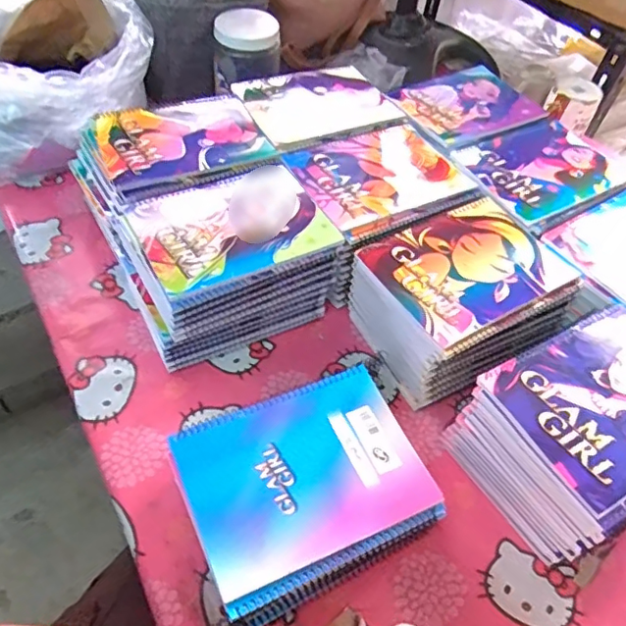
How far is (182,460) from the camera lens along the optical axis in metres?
0.492

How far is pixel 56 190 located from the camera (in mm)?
830

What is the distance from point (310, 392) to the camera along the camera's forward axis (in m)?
0.545

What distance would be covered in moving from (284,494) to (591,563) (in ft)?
1.017

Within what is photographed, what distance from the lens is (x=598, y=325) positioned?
1.894 ft

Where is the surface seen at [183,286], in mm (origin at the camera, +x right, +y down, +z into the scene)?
(-127, -26, 564)

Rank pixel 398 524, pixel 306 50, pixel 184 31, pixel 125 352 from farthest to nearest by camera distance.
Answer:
pixel 306 50 > pixel 184 31 > pixel 125 352 > pixel 398 524

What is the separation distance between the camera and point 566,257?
64.9 centimetres

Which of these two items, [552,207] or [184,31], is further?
[184,31]

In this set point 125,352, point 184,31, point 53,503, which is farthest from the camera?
point 53,503

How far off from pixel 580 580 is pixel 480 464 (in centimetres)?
13.5

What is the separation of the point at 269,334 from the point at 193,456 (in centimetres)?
21.2

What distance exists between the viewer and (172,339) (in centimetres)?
59.5

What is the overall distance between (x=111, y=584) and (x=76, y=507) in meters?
0.753

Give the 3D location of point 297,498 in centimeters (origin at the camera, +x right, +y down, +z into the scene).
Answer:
(-1.3, 15.7, 48.2)

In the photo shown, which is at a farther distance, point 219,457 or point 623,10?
point 623,10

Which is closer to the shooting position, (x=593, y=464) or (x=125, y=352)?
(x=593, y=464)

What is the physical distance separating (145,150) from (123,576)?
477 millimetres

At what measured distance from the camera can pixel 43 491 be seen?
122.6 centimetres

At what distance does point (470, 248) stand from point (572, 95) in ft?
1.580

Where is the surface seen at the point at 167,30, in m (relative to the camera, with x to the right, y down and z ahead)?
(-0.212, -0.411, 0.833)

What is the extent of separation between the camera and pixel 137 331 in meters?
0.666

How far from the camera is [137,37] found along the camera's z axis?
783 millimetres
